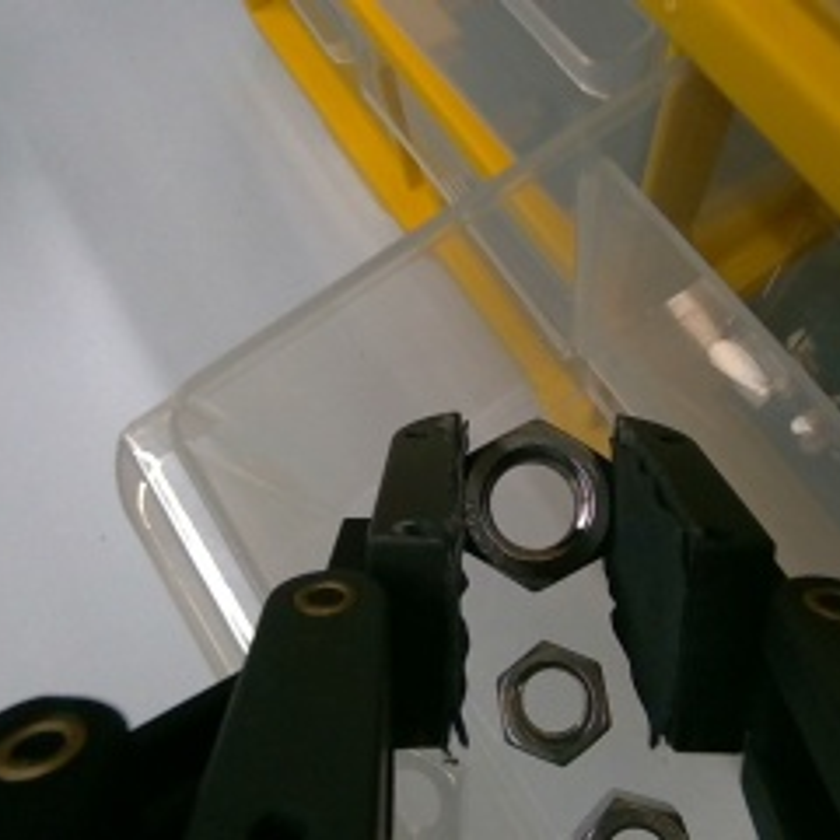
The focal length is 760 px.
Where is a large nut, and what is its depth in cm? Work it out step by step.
Position in the image: (537, 446)
Endpoints: (539, 421), (539, 586)
Span in the image = 586 - 421 = 165 px
Actual span: about 2.1 cm
Depth = focal length * actual span / span in the image = 760 * 2.1 / 165 = 9.7 cm
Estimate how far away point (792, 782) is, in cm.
6.6
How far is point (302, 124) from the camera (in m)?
0.36
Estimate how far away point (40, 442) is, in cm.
31.8
